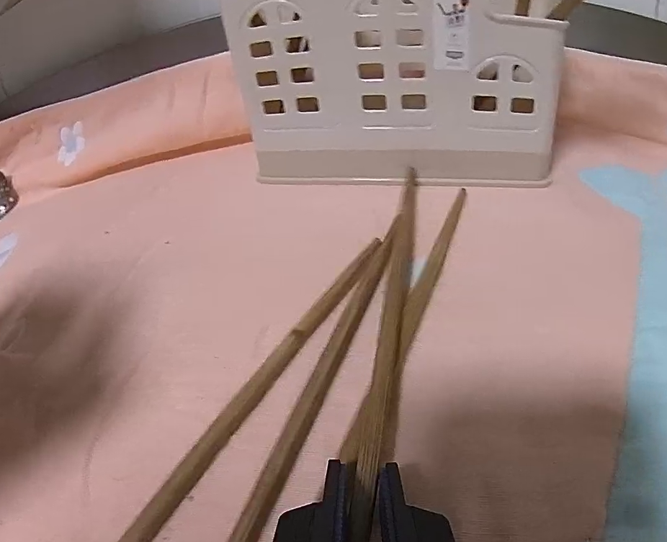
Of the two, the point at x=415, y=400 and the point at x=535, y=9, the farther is the point at x=535, y=9.
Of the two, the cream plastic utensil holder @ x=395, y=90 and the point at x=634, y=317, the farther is the cream plastic utensil holder @ x=395, y=90.
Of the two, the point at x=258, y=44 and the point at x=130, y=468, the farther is the point at x=258, y=44.
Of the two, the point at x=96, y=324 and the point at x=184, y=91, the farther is the point at x=184, y=91.
